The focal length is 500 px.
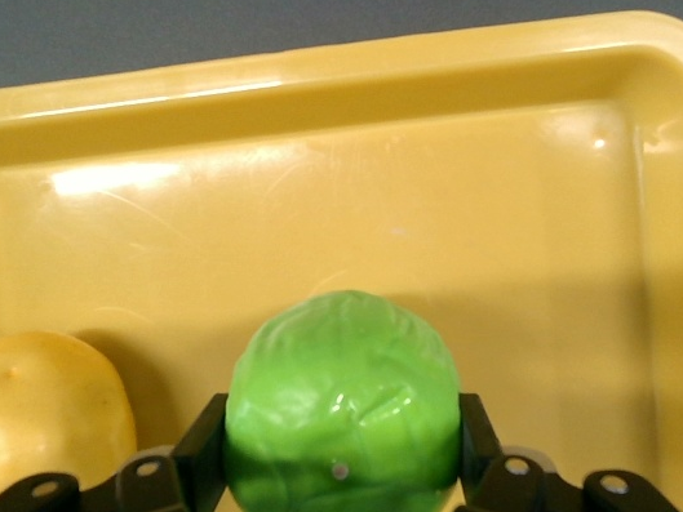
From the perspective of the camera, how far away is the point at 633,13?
0.532 feet

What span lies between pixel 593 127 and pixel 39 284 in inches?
9.60

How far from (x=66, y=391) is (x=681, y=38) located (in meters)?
0.242

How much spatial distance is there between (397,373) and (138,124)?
0.458ft

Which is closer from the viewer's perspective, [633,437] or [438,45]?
[438,45]

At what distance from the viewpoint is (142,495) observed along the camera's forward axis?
0.107 m

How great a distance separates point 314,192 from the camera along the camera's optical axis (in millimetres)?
208

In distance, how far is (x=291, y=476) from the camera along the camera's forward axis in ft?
0.422

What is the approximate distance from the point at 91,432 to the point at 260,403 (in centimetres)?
8.0

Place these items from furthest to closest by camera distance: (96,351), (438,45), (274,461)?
1. (96,351)
2. (438,45)
3. (274,461)

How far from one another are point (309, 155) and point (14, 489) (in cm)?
14.5

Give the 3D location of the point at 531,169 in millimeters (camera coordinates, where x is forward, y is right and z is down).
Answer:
(198, 77, -35)

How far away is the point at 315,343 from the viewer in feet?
0.454

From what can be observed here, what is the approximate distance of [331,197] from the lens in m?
0.208

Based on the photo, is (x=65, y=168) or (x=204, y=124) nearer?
(x=204, y=124)

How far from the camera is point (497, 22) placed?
19.5 centimetres

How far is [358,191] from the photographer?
0.206m

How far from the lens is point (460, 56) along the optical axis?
170 mm

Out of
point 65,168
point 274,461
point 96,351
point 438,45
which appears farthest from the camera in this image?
point 65,168

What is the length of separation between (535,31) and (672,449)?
0.563 ft

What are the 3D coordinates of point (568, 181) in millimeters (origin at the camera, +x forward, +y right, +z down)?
(196, 92, -30)

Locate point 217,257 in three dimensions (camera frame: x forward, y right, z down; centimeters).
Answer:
(21.5, -5.2, 0.0)

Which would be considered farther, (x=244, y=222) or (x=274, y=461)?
(x=244, y=222)
